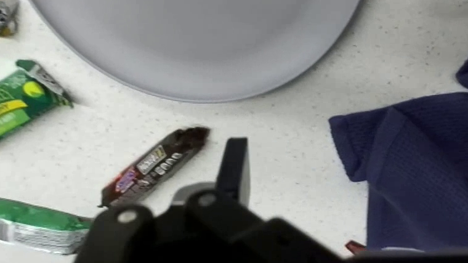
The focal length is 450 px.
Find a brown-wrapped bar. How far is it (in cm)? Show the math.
Pixel: (155, 165)
Edges: (143, 154), (165, 180)
Size in the image = √((165 - 143)² + (180 - 154)²) = 34 px
Actual size ≈ 3.2 cm
Distance = focal length × actual size / size in the image = 450 × 3.2 / 34 = 42.4 cm
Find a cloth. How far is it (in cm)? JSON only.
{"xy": [435, 175], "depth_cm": 35.1}
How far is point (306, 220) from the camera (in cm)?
46.0
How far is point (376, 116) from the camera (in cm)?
38.5
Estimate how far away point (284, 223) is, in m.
0.10
